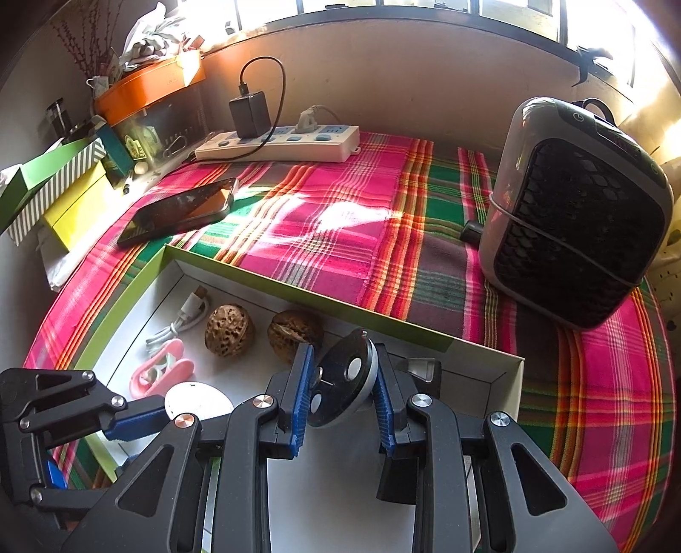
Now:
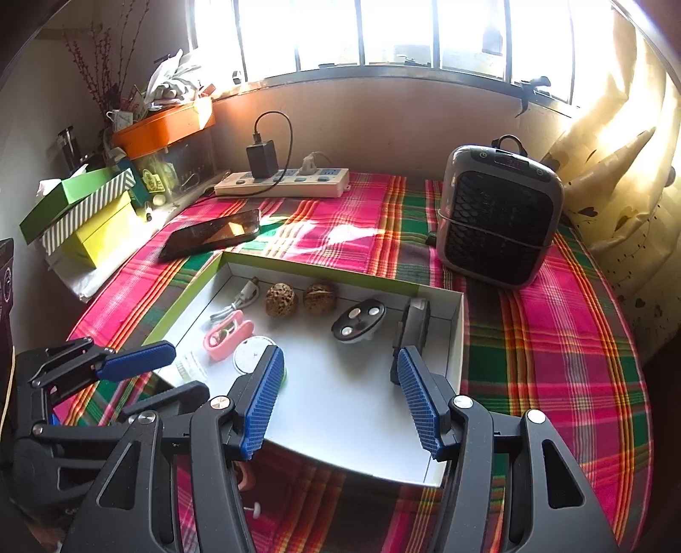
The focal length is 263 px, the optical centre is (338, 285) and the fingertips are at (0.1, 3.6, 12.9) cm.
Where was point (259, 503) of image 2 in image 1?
out of view
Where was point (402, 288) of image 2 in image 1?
[422, 336]
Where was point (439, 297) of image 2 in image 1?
[481, 356]
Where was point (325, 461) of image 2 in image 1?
out of view
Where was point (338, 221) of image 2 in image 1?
[337, 196]
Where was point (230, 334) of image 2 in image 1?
[161, 376]
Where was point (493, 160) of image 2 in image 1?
[595, 129]
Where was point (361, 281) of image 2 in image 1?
[356, 315]
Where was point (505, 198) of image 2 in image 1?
[600, 196]
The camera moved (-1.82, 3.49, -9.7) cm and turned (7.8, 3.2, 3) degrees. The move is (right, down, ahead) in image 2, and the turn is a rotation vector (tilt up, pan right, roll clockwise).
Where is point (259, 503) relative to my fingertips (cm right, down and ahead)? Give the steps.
Match in image 1: out of view, so can't triangulate
Depth by eye ≈ 12.2 cm
Right of the camera ≈ -5.2 cm
Down from the camera ≈ 14.4 cm
Offset = (right, down, depth) - fingertips = (-5.2, 14.4, 12.2) - (0.1, 3.6, 12.9) = (-5.3, 10.8, -0.7) cm
Would the fingertips close on that exact spot? no
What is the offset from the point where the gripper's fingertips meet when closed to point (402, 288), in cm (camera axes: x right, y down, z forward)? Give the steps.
Match in image 1: (422, 336)
Lens distortion: small
With the camera's turn undone = (422, 336) rotated by (-7.8, -3.2, -3) degrees = (412, 369)
Disparity in y = 369 - 288 = 81 px
Pixels from centre = 369 - 285 = 84 px
Depth = (focal length × move down - pixels from centre × move ahead) / disparity = (263 × 3.49 - 84 × (-9.7)) / 81 = (917.87 - (-814.8)) / 81 = 1732.67 / 81 = 21.4 cm
Right of the camera = (x - centre x) × depth / focal length = (402 - 338) × 21.4 / 263 = 5.2 cm
Down from the camera = (y - centre y) × depth / focal length = (288 - 285) × 21.4 / 263 = 0.2 cm
Offset = (right, down, depth) - fingertips = (5.2, 0.2, 21.4) - (0.1, 3.6, 12.9) = (5.1, -3.4, 8.5) cm
Would the fingertips close on that exact spot? no
